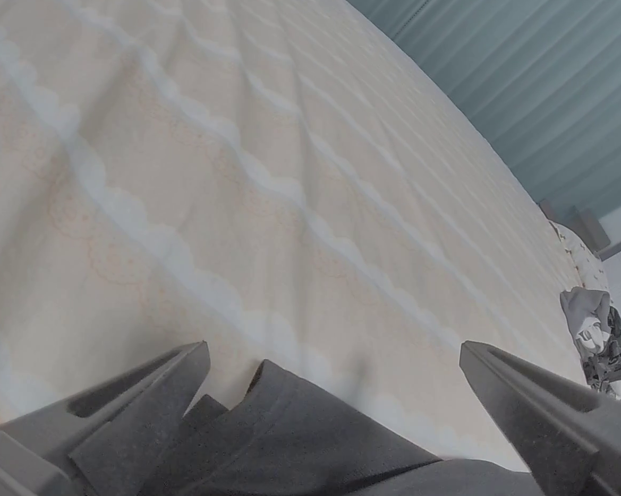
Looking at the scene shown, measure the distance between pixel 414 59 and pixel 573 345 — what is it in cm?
141.5

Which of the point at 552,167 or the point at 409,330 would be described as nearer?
the point at 409,330

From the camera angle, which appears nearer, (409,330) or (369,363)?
(369,363)

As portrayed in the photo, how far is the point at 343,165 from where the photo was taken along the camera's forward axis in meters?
0.22

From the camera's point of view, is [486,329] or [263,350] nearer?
[263,350]

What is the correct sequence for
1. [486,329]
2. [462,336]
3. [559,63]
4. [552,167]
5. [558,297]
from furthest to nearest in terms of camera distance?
[552,167], [559,63], [558,297], [486,329], [462,336]

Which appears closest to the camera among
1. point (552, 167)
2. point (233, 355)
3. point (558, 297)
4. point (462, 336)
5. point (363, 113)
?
point (233, 355)

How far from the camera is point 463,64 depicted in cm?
109.4

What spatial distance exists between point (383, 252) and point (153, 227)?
0.499ft

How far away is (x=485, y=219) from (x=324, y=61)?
1.161ft

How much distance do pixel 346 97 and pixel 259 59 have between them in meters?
0.12

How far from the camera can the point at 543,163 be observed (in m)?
1.25

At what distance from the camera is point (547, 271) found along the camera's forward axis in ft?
1.87

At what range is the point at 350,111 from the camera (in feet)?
0.94

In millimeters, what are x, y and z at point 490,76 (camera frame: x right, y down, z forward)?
(917, -864, 1074)

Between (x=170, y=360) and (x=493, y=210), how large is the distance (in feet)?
1.84

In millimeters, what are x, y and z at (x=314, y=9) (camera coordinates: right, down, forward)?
(-1, -515, 471)

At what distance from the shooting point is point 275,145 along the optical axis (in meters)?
0.18

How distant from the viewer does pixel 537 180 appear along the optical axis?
1333 mm

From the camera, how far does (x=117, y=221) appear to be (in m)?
0.11

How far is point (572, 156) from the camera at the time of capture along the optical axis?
44.77 inches

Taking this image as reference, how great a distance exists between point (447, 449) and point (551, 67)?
66.47 inches

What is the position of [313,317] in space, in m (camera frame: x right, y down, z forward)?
(0.001, 0.036, 0.144)
